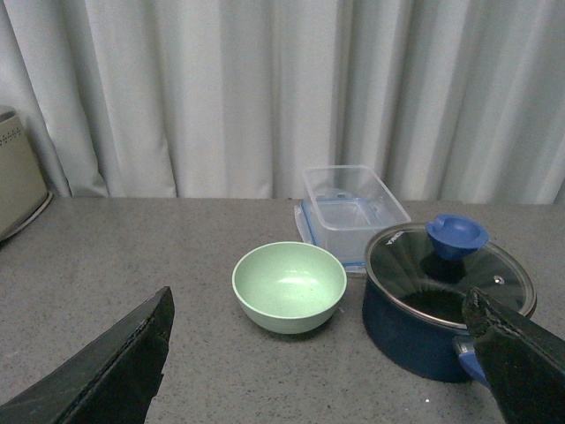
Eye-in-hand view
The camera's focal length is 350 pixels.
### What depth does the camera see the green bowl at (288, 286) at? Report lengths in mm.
The distance from the camera to the green bowl at (288, 286) is 471 mm.

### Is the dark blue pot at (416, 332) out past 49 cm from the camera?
no

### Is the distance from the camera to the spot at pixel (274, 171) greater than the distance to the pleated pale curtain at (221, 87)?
yes

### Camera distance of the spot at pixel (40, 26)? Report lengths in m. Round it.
Along the camera's viewing axis, the spot at pixel (40, 26) is 0.53 m out.

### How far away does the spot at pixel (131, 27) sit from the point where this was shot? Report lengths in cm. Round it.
The spot at pixel (131, 27) has a depth from the camera of 55 cm.

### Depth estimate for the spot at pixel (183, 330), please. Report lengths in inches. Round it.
The depth of the spot at pixel (183, 330) is 17 in.

